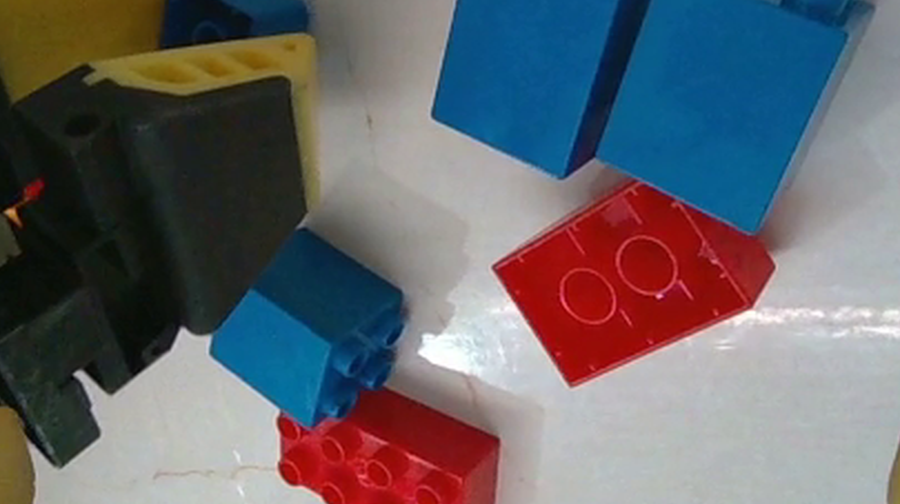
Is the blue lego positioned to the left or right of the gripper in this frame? The lateral correction needed for the blue lego is to the left.
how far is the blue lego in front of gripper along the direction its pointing The axial distance from the jaws to the blue lego is 107 millimetres.
